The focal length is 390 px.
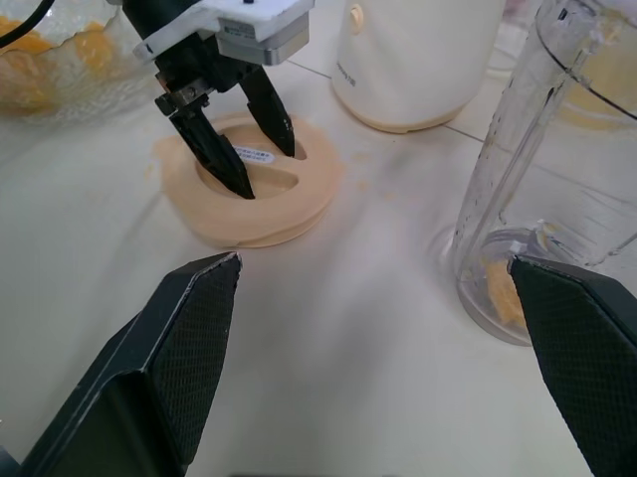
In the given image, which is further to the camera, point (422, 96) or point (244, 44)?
point (422, 96)

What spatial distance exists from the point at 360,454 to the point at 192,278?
0.166m

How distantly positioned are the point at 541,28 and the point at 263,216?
0.613 feet

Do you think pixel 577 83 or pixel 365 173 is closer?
pixel 577 83

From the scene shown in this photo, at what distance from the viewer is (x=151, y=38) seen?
0.654 feet

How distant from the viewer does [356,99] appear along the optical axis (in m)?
0.341

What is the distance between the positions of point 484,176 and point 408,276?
0.311 feet

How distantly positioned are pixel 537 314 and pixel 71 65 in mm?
406

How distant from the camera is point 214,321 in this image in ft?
0.269

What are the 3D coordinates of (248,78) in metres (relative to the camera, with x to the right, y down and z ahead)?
(-0.047, -0.115, 0.274)

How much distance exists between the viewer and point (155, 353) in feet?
0.195

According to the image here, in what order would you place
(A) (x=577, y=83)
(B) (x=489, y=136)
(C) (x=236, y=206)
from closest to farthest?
(A) (x=577, y=83) → (B) (x=489, y=136) → (C) (x=236, y=206)

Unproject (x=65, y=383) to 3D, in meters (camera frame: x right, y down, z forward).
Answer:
(-0.135, 0.077, 0.209)

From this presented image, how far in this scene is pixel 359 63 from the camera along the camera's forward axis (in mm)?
320

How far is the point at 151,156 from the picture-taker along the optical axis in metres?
0.310

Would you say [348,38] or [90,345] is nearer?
[90,345]

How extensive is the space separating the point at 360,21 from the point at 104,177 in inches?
9.09

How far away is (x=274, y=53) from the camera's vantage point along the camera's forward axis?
18.3 cm

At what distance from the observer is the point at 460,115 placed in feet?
1.241

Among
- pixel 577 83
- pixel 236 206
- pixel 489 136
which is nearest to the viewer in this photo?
pixel 577 83

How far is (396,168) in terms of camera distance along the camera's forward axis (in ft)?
1.069

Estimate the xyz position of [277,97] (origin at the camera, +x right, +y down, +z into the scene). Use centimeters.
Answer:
(-2.8, -10.5, 28.9)

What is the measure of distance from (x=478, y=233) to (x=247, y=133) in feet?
0.636
